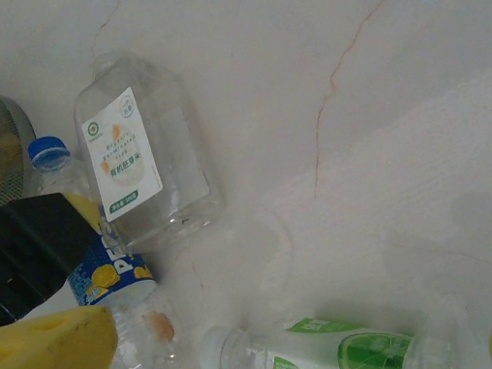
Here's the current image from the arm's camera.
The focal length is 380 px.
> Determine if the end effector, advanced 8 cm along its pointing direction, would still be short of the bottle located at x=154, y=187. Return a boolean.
true
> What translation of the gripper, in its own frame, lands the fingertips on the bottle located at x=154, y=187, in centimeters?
You'd move 10.5 cm left, 4.8 cm down and 17.2 cm forward.
